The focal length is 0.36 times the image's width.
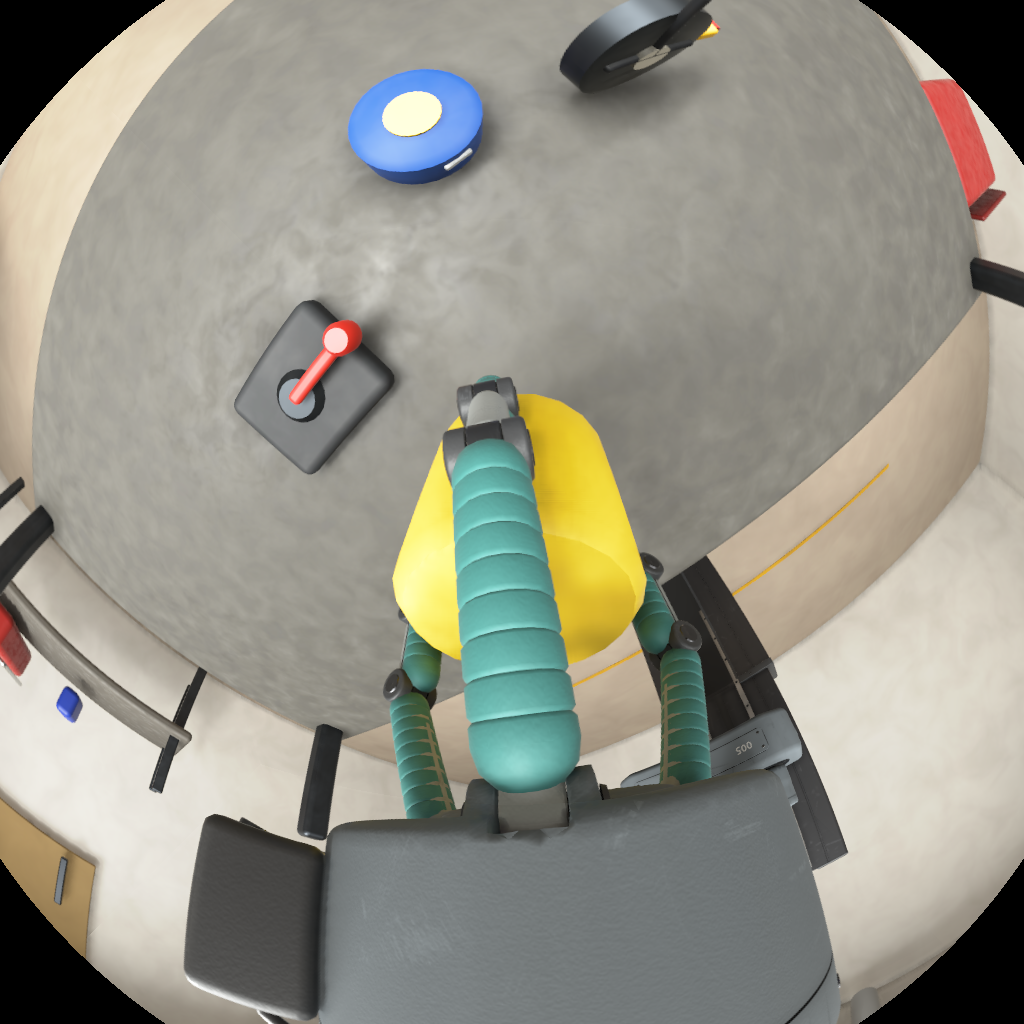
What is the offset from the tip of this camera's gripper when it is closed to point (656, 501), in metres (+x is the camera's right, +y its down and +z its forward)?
(0.169, -0.010, 0.240)

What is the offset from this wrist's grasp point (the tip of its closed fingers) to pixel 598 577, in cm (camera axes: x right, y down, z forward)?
(2.5, 2.2, -6.6)

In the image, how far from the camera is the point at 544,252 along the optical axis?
264mm

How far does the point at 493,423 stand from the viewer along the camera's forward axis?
0.077m

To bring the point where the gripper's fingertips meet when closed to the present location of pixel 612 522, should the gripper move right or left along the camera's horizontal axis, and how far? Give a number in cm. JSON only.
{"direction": "right", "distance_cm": 2.9}

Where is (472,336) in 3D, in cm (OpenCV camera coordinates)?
(-3.5, -15.5, 30.3)

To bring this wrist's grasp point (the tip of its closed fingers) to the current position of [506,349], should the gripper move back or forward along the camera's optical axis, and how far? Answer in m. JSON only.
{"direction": "forward", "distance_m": 0.136}

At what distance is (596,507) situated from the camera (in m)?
0.109

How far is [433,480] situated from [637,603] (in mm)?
85

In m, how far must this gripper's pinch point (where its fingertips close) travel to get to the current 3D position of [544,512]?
0.076

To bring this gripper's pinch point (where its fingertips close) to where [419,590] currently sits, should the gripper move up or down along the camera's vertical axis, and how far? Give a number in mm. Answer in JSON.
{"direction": "down", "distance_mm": 27}

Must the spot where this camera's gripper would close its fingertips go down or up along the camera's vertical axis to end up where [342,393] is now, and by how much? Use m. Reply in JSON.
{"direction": "up", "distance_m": 0.103}

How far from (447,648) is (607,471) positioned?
9.4 cm

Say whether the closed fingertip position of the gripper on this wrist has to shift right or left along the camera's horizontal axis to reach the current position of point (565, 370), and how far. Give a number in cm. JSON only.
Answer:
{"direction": "right", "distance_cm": 4.8}

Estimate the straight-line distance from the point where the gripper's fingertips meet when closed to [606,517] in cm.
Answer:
7.3

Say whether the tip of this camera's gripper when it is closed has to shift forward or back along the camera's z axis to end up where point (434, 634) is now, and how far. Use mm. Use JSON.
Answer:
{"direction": "back", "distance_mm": 44}

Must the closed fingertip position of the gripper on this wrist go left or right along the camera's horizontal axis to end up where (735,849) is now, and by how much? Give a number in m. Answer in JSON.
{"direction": "right", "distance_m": 0.026}

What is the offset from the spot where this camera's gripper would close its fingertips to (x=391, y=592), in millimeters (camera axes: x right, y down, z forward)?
(-161, 109, 293)

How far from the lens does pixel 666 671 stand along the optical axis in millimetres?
117

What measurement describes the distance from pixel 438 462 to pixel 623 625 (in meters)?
0.095
